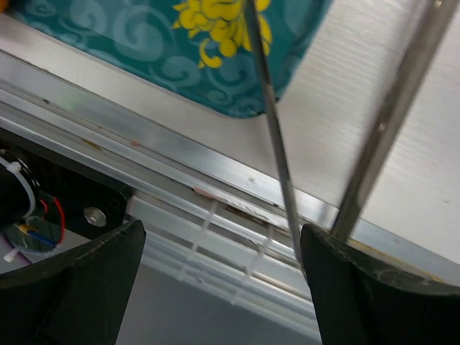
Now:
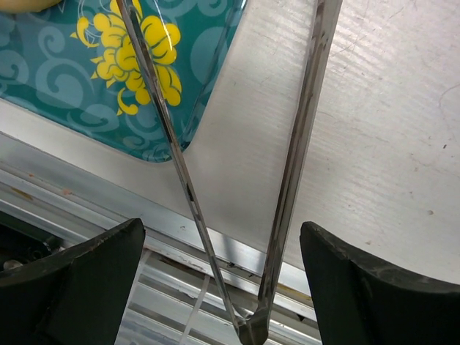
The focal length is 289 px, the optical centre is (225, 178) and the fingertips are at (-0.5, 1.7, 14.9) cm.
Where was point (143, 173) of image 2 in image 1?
[224, 128]
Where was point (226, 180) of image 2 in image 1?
[308, 136]
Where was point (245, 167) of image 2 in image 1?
[329, 123]
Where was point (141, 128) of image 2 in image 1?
[223, 82]
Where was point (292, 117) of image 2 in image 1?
[389, 71]
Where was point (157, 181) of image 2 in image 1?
[236, 136]
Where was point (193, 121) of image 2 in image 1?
[283, 76]
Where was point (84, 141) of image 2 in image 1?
[166, 95]
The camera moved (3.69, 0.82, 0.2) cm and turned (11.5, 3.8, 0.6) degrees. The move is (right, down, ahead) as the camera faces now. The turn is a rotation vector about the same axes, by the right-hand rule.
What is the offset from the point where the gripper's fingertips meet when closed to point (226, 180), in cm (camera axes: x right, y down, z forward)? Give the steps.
Same point in image 1: (308, 136)
Lens distortion: small
With the camera's turn undone = (308, 136) rotated by (-11.5, -3.8, -0.6) degrees = (287, 194)
Parallax in x = 287 - 226 = 61 px
Pixels from centre = 287 - 225 = 62 px
Depth = (focal length * move right - pixels from centre * move ahead) / parallax = (289 * 3.69 - 62 * 0.2) / 61 = (1066.41 - 12.4) / 61 = 1054.01 / 61 = 17.3 cm
Right of the camera = (x - centre x) * depth / focal length = (226 - 225) * 17.3 / 289 = 0.1 cm
Down from the camera = (y - centre y) * depth / focal length = (180 - 178) * 17.3 / 289 = 0.1 cm
Offset = (right, down, depth) - fingertips = (0.1, 0.1, 17.3) - (-0.5, 1.7, 14.9) = (0.6, -1.6, 2.4) cm
Between the fingers? no
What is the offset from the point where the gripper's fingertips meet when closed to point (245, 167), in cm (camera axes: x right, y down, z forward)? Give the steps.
Same point in image 1: (329, 123)
Lens distortion: small
With the camera's turn undone = (329, 123) rotated by (-11.5, -3.8, -0.6) degrees = (306, 181)
Parallax in x = 306 - 245 = 61 px
Pixels from centre = 306 - 225 = 81 px
Depth = (focal length * move right - pixels from centre * move ahead) / parallax = (289 * 3.69 - 81 * 0.2) / 61 = (1066.41 - 16.2) / 61 = 1050.21 / 61 = 17.2 cm
Right of the camera = (x - centre x) * depth / focal length = (245 - 225) * 17.2 / 289 = 1.2 cm
Down from the camera = (y - centre y) * depth / focal length = (167 - 178) * 17.2 / 289 = -0.7 cm
Offset = (right, down, depth) - fingertips = (1.2, -0.7, 17.2) - (-0.5, 1.7, 14.9) = (1.7, -2.4, 2.3) cm
Between the fingers? no
